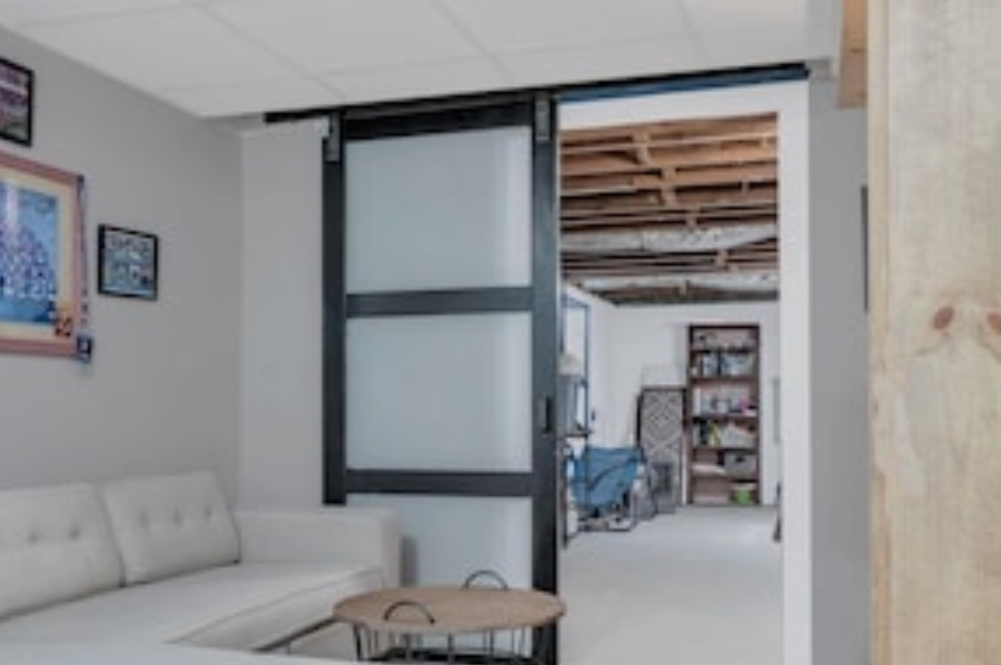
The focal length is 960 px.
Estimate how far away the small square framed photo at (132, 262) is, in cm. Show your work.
Opposite edges: (128, 227), (128, 299)
Actual span ≈ 27.7 cm
Apparent span = 299 - 227 = 72 px
Distance = focal length * actual span / apparent span = 960 * 27.7 / 72 = 369.3 cm
